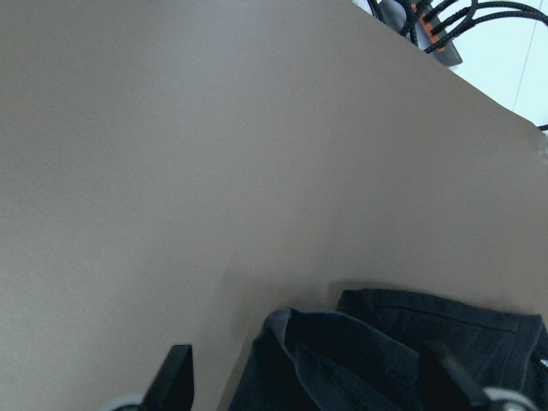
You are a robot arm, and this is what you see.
The real-world distance between the point at column 38, row 366 and the point at column 48, row 215 is approximately 2.9 inches.
Of the point at column 434, row 194 and the point at column 38, row 366, the one sitting further away is the point at column 434, row 194.
Comparing how far the point at column 483, row 399 and the point at column 48, row 215 are from the camera, the nearer is the point at column 483, row 399.
The distance between the lens and the point at column 63, row 129 is 8.5 inches.
The photo places the point at column 408, row 265 at a depth of 10.4 inches.
